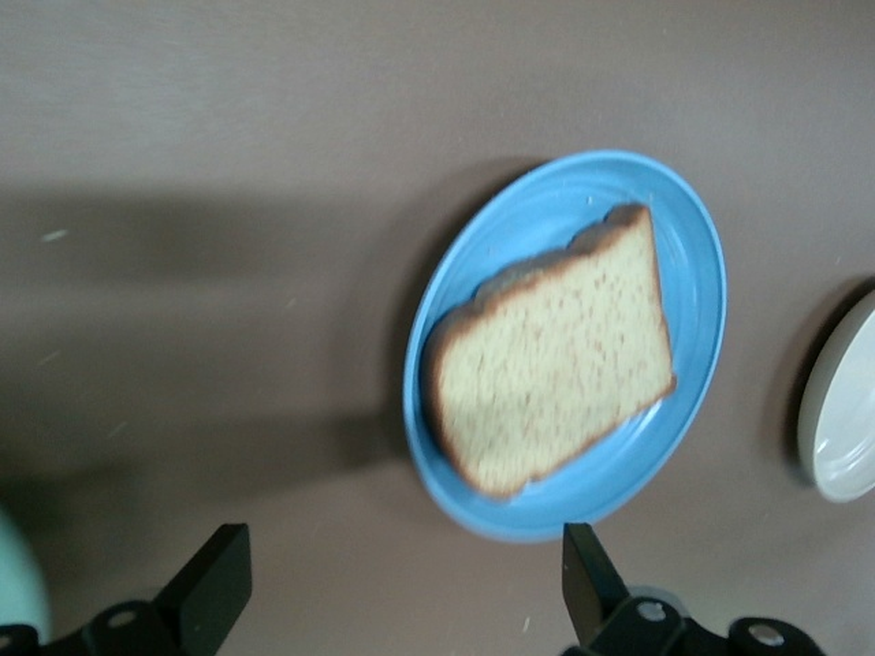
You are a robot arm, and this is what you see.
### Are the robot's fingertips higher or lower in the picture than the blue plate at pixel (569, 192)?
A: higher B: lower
B

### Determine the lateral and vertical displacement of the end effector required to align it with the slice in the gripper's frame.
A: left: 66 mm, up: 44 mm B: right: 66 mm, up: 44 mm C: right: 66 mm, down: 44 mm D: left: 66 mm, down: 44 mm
B

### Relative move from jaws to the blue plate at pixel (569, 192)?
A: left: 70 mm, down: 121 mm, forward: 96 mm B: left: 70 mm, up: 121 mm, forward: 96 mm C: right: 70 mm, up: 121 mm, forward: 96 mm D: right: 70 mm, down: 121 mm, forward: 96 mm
C

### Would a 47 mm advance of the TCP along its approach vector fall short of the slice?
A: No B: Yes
B

